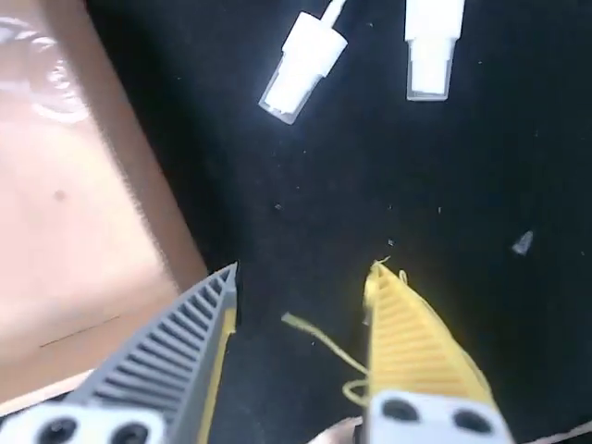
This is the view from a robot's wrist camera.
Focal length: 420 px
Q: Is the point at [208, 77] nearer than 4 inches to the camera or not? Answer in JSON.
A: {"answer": false}
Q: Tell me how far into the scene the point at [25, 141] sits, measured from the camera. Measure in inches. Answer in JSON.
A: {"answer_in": 8}
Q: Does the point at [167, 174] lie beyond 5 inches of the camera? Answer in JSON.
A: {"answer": true}
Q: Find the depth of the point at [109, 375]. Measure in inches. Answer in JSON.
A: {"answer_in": 3}
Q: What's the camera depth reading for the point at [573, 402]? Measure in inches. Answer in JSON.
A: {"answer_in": 9}
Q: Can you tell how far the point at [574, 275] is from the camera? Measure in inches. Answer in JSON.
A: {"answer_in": 8}
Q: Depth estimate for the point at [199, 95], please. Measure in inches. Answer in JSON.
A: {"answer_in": 8}
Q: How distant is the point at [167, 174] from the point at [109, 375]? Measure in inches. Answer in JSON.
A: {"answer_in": 6}
